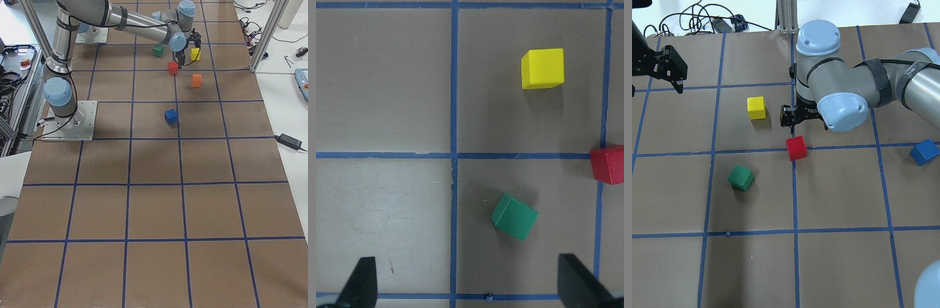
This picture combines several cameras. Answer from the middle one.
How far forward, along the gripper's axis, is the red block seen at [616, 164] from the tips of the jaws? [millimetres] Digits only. 280
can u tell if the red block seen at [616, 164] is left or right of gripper right
